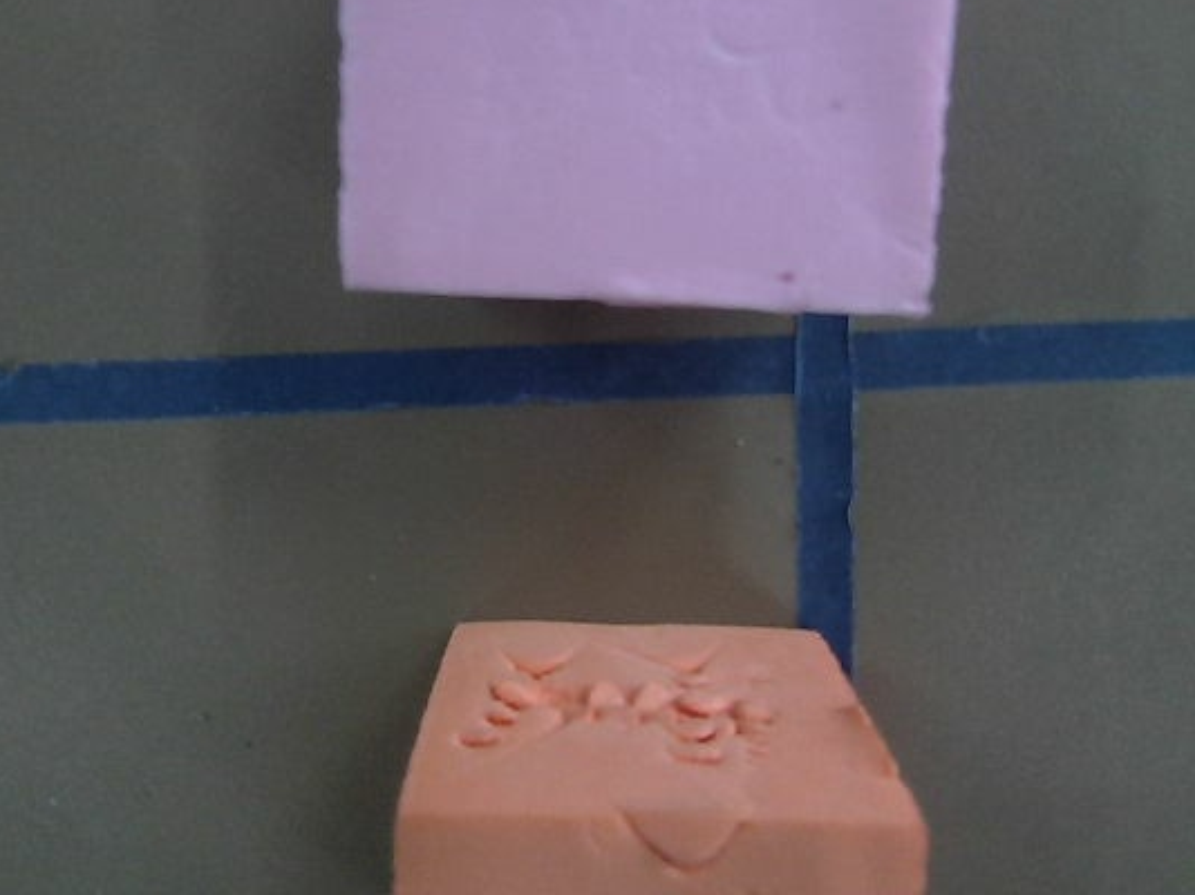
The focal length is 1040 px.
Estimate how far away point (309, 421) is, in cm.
16.9
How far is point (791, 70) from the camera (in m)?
0.106
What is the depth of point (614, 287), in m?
0.109
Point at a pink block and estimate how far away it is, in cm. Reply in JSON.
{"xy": [647, 50], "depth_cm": 10.6}
